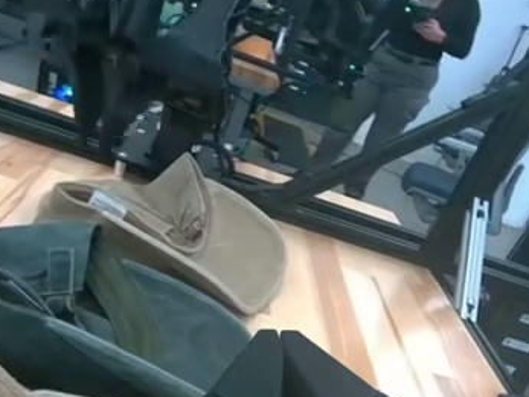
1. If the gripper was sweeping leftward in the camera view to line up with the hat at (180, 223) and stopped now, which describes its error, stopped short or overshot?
Stopped short
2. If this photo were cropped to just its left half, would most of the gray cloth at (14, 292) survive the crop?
Yes
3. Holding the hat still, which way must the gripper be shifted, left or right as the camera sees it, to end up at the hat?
Left
